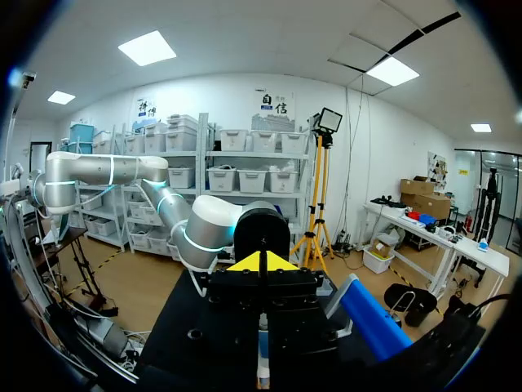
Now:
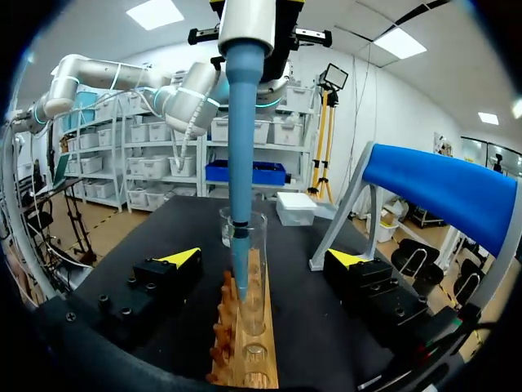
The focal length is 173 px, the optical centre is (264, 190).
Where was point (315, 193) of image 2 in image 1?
[312, 237]
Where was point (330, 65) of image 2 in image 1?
[324, 110]
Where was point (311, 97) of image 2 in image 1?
[305, 142]
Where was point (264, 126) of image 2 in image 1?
[261, 175]
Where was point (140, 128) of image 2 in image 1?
hidden
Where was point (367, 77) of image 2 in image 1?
[360, 110]
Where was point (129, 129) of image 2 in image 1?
hidden
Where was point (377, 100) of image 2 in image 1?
[370, 131]
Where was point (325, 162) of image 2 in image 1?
[320, 204]
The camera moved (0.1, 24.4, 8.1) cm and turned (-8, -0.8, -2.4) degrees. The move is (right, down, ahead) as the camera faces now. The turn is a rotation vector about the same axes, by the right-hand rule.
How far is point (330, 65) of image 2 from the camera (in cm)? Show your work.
Match in image 1: (324, 110)
Lens distortion: too large to triangulate
Estimated depth ≈ 118.6 cm
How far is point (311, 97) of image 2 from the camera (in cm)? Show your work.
Match in image 1: (305, 142)
Lens distortion: too large to triangulate
Estimated depth ≈ 160.0 cm
